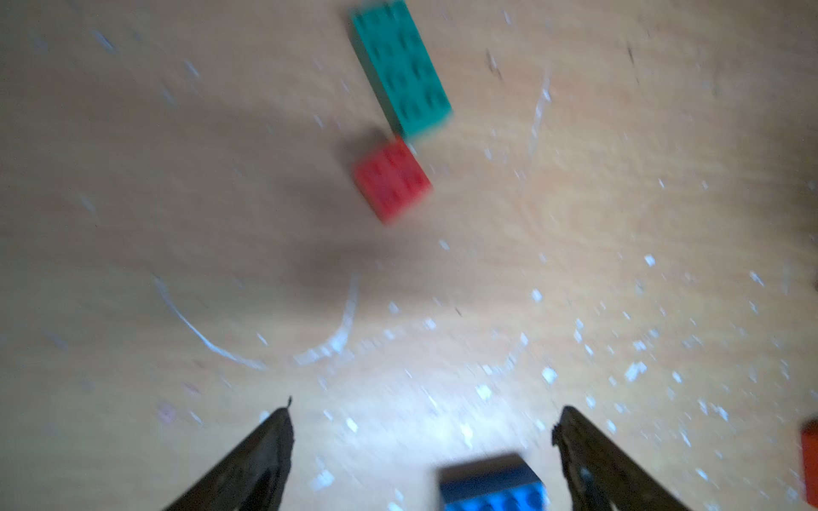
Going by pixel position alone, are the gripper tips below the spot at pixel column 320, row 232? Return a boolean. True
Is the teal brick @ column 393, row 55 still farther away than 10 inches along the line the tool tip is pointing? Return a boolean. False
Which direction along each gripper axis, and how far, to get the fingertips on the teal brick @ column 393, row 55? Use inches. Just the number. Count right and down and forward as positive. (-0.5, -4.3, 4.9)
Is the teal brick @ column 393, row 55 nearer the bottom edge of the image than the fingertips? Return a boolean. False
